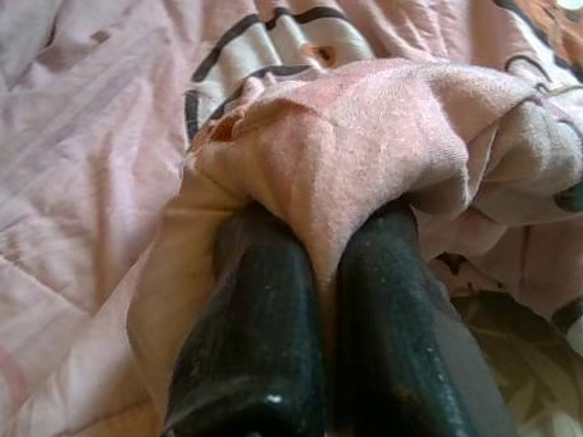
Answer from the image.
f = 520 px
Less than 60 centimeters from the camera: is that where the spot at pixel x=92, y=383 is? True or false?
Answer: True
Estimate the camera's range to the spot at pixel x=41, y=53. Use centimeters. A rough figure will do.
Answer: 37
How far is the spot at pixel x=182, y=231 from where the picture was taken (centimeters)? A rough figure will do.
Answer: 11
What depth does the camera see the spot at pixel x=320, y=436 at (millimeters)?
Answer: 63
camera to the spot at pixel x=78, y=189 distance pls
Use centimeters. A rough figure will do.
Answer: 35
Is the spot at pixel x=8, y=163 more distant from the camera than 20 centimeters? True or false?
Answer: True
